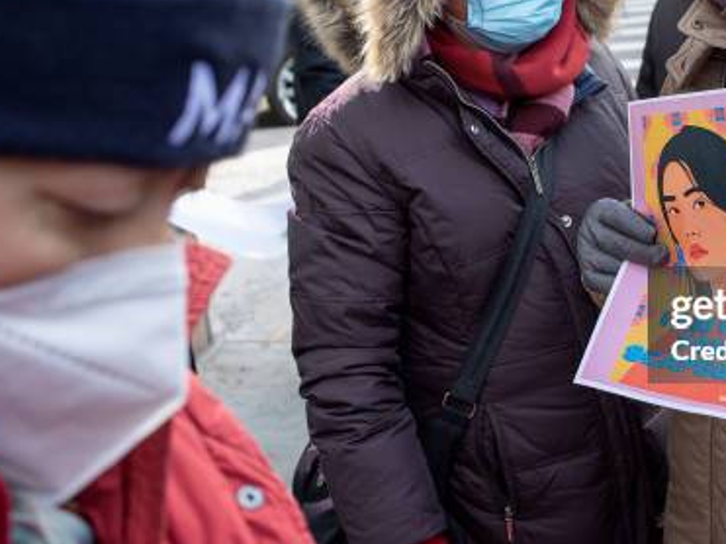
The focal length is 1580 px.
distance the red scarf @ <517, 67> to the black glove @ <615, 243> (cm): 26
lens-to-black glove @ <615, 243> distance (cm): 156
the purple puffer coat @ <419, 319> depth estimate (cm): 170
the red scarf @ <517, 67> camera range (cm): 172
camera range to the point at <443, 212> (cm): 164
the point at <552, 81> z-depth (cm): 173
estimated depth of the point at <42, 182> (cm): 99
